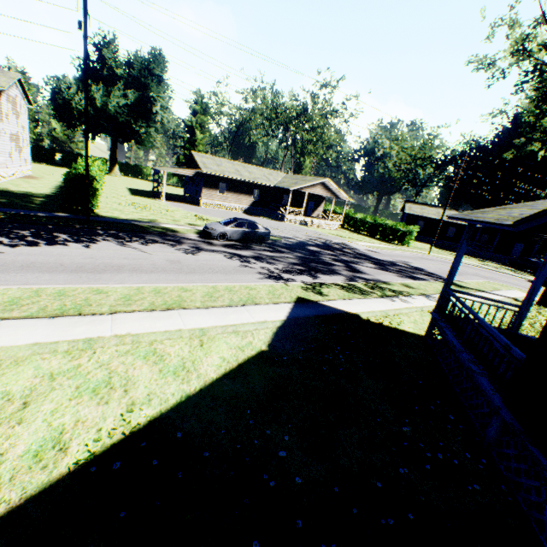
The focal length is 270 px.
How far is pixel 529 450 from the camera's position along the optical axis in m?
4.49

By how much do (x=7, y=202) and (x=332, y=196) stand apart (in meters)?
34.1

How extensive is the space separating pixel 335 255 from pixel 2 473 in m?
21.0

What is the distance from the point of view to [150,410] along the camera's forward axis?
5.03m

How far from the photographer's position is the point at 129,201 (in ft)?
94.9

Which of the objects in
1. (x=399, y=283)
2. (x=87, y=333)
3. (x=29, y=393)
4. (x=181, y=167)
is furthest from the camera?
(x=181, y=167)

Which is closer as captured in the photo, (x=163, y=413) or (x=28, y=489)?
(x=28, y=489)

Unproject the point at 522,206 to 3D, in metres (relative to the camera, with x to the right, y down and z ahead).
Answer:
(7.61, -2.05, 8.36)

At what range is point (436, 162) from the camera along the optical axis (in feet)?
197

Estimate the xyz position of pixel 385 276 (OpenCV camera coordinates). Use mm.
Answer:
(7673, 204, 18672)

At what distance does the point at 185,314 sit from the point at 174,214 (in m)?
20.1

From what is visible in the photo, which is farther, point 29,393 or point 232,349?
point 232,349

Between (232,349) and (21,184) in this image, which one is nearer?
(232,349)

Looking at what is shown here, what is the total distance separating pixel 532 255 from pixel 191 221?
4792 centimetres

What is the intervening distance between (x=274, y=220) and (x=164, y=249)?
24.8 meters

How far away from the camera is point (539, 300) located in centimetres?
1889

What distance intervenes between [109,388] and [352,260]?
19165 millimetres

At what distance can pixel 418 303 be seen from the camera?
45.6 feet

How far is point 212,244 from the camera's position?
701 inches

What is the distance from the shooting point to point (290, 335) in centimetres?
860

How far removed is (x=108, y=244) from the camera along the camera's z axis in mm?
13695

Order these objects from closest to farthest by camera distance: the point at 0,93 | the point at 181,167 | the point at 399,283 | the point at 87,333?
1. the point at 87,333
2. the point at 399,283
3. the point at 0,93
4. the point at 181,167

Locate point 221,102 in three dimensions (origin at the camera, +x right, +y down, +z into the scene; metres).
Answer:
(-14.25, -46.99, 75.38)
